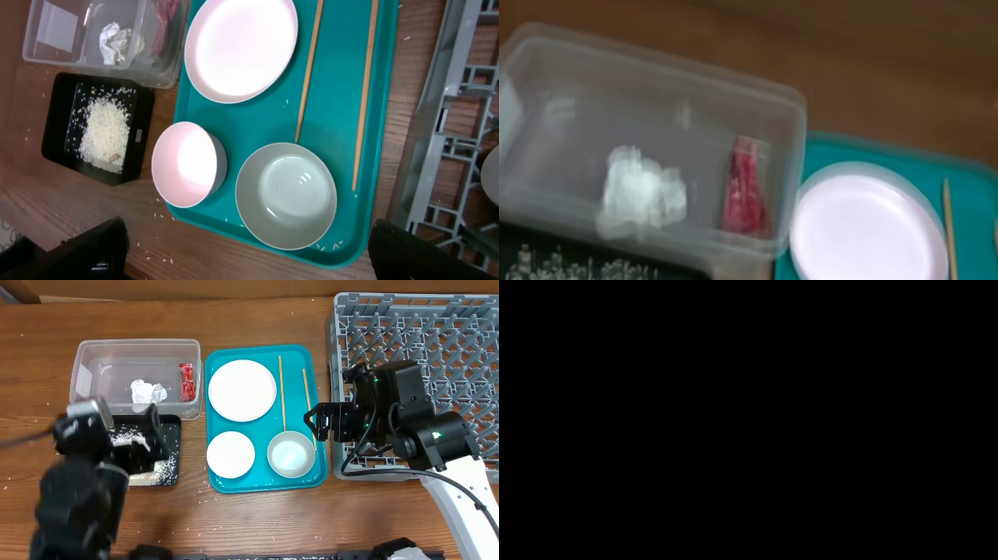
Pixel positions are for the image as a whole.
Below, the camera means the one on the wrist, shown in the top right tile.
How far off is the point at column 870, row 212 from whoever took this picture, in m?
0.534 meters
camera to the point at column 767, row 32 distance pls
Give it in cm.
68.7 centimeters
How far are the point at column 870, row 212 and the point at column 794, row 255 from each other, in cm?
12.0 centimeters
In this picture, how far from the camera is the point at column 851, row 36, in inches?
26.7 inches
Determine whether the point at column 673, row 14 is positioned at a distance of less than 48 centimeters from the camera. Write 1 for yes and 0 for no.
0
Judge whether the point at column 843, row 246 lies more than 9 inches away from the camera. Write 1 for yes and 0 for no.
1
